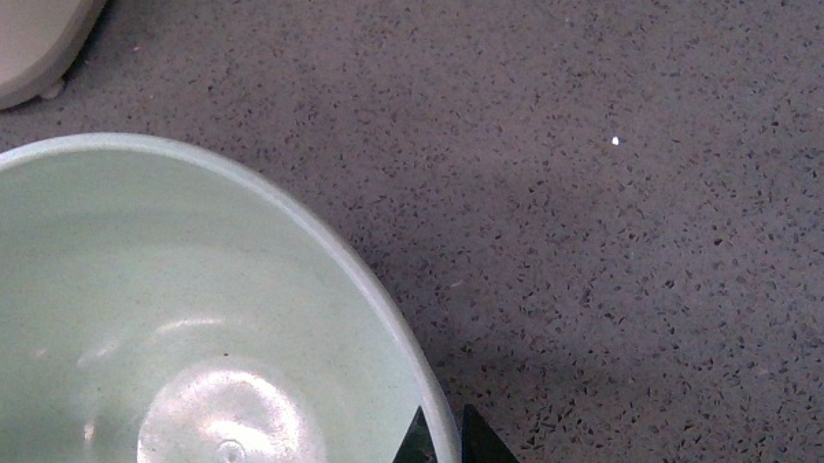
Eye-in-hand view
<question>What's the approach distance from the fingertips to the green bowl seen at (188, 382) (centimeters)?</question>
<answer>4.1 cm</answer>
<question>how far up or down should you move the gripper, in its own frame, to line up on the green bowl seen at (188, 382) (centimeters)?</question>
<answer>Down: 2.5 cm</answer>
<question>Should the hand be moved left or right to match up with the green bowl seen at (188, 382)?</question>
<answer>Left</answer>
